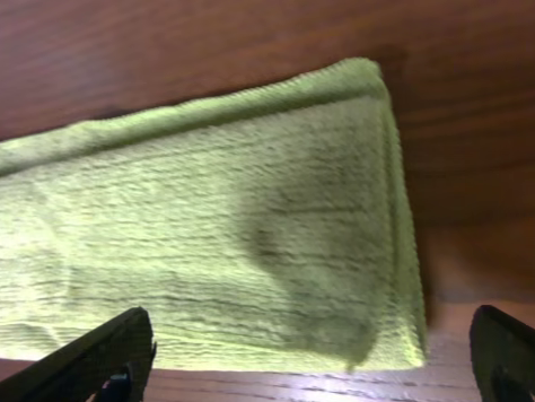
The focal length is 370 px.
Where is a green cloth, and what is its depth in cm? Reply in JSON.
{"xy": [210, 210], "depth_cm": 13.1}
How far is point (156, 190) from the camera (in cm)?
14.0
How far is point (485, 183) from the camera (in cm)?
12.0
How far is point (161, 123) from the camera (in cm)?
16.6
